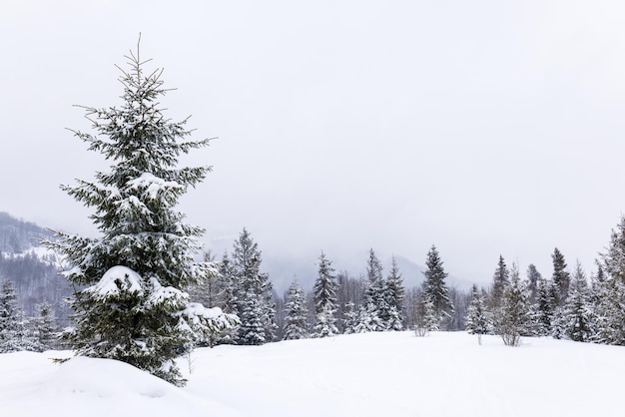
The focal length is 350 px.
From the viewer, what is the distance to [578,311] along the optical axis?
28.5 m

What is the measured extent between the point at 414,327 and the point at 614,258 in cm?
1550

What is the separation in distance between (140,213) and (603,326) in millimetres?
29751

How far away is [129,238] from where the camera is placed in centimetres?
734

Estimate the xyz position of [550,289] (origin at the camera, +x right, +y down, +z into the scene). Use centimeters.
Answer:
(2880, 984, 4184)

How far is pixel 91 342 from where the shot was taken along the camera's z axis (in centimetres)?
750

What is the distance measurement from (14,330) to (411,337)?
35.7 metres

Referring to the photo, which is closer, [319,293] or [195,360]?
[195,360]

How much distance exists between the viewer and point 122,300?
7.20m

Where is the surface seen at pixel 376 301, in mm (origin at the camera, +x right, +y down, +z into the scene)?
(8794, 12749, 47250)

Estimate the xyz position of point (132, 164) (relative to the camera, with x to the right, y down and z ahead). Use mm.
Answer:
(-4187, -1032, 8039)

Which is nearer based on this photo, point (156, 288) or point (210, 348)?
point (156, 288)

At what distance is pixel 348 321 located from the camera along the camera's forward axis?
54969 millimetres

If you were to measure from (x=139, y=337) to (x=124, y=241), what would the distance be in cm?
215

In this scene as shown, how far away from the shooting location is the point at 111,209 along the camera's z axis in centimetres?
753

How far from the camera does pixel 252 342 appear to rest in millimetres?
34625

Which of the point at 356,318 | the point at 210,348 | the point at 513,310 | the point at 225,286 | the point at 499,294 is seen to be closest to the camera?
the point at 513,310

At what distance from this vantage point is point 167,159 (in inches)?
328

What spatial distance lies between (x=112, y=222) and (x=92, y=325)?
2.21m

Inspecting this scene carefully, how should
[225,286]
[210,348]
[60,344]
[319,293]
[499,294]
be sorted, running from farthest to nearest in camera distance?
[319,293] > [225,286] > [210,348] > [499,294] > [60,344]

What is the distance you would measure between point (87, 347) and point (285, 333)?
3796 centimetres

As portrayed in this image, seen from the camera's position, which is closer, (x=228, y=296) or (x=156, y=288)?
(x=156, y=288)

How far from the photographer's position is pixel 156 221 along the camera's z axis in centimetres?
799
